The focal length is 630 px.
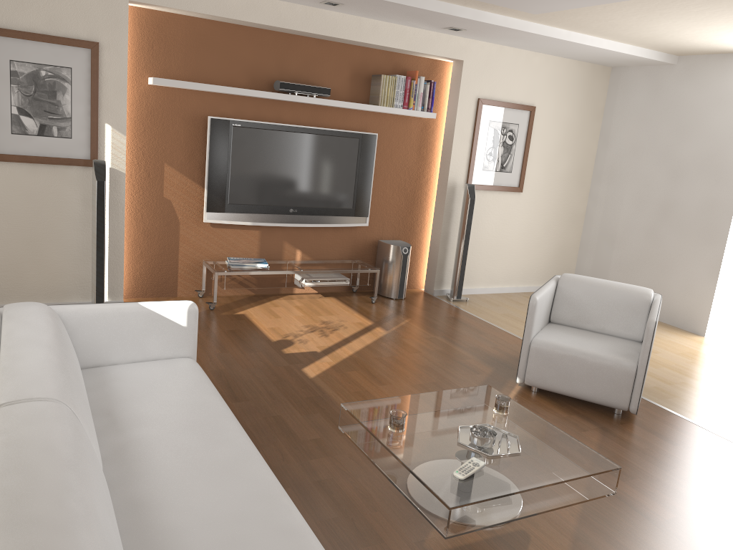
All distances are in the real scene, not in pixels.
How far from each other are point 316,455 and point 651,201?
492 centimetres

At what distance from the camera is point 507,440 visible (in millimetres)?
2801

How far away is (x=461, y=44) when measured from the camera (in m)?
5.95

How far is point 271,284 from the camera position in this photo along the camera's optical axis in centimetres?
556

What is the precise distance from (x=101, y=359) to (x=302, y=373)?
142 cm

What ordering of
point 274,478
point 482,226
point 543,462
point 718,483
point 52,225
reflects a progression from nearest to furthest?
point 274,478
point 543,462
point 718,483
point 52,225
point 482,226

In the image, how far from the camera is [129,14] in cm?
482

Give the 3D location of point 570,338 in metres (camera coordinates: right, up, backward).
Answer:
(1.35, -0.42, -4.20)

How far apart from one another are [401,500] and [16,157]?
11.8 ft

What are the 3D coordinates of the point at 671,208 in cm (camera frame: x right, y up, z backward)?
(303, 66, -631)

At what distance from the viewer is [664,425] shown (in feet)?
12.9

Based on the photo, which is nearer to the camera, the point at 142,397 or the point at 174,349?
the point at 142,397

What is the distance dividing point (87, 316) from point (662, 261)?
18.1 feet

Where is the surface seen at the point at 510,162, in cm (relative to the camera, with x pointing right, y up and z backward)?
(149, 116, -657)

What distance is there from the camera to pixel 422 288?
6749 mm

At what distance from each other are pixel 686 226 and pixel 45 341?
5794 mm

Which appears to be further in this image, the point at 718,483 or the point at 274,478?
the point at 718,483

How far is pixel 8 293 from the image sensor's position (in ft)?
15.3

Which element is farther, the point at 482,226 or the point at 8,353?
the point at 482,226

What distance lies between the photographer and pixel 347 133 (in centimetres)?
580

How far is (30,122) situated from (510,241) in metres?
4.64

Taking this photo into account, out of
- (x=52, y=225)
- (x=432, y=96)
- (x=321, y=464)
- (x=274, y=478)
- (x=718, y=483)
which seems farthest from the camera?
(x=432, y=96)

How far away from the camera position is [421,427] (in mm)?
2873
